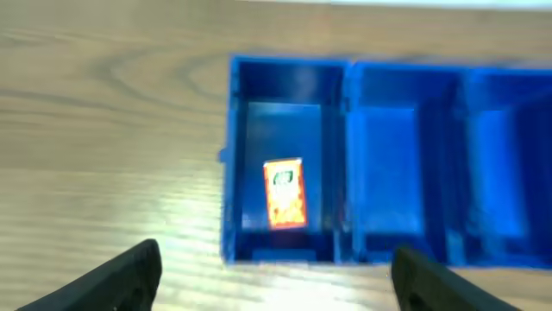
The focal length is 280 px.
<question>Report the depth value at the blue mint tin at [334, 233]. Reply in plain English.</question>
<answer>No blue mint tin in view, so I can't say.</answer>
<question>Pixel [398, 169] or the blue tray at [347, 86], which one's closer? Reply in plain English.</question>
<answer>Depth-wise, of the blue tray at [347, 86] and pixel [398, 169], the nearer is the blue tray at [347, 86].</answer>
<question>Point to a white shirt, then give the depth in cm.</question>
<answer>This image doesn't seem to have a white shirt in it.</answer>
